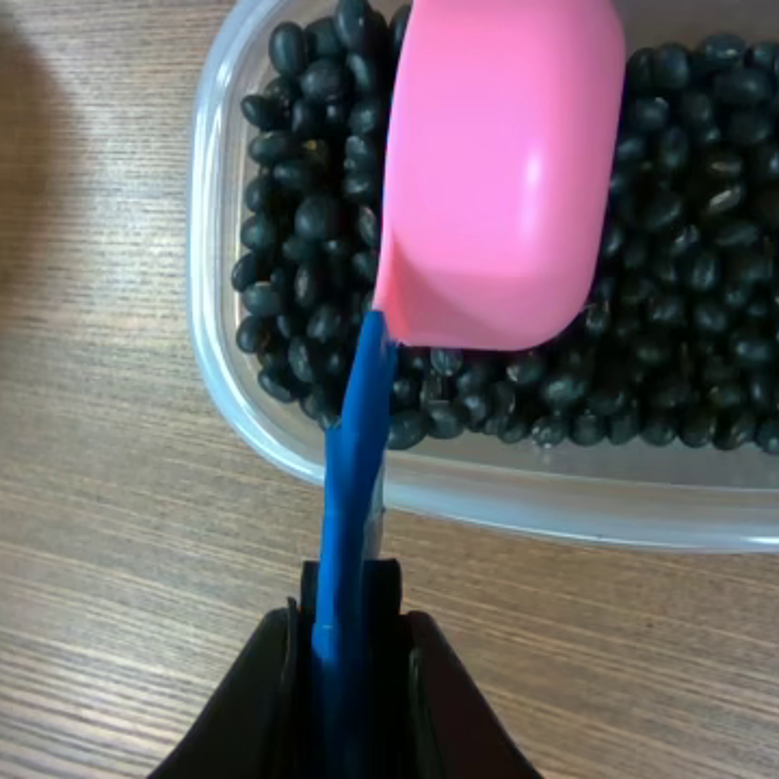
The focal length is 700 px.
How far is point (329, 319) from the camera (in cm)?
15.3
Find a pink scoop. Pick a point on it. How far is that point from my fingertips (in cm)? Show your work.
Where the fingertips would meet: pixel (350, 646), depth: about 9.5 cm
Pink scoop: pixel (511, 72), depth: about 11.4 cm
Forward = object depth - fingertip depth = 11.4 - 9.5 = 1.9 cm
Right of the fingertips: about 2.6 cm
Down from the fingertips: about -8.7 cm
Straight-line distance = sqrt(forward^2 + right^2 + down^2) = sqrt(1.9^2 + 2.6^2 + (-8.7)^2) = 9.3 cm
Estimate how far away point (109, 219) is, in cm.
24.5
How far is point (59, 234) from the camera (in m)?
0.252
